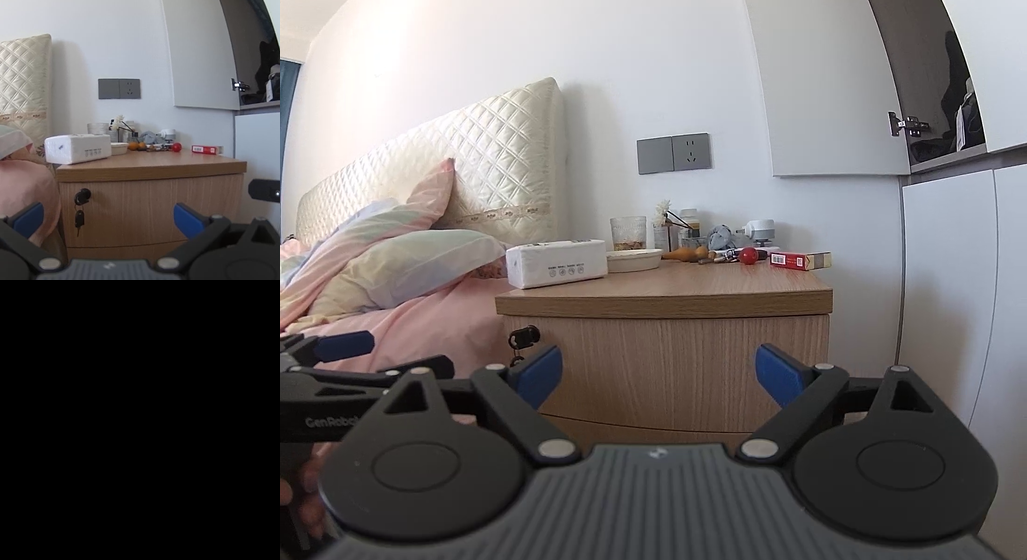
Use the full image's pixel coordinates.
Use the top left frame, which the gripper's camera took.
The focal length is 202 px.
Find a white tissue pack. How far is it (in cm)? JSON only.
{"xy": [77, 148], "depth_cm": 40.9}
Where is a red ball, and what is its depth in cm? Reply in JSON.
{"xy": [176, 147], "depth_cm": 60.7}
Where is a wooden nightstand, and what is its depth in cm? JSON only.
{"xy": [150, 164], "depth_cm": 38.9}
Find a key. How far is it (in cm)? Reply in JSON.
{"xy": [79, 218], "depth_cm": 35.8}
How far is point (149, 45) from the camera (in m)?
0.782
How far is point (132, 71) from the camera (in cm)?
79.3
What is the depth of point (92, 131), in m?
0.698
